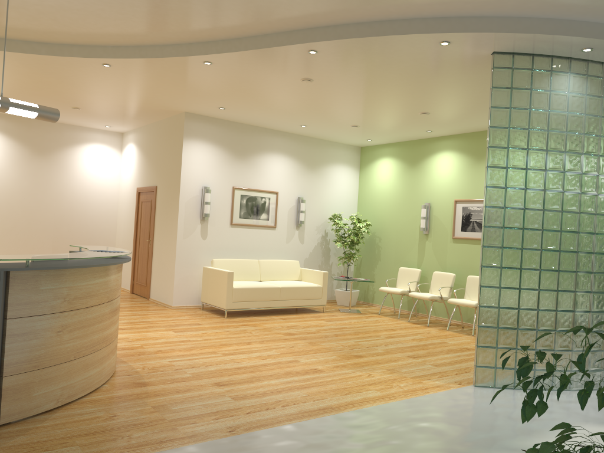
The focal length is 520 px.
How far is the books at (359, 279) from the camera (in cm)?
978.1
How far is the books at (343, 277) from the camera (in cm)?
988.1
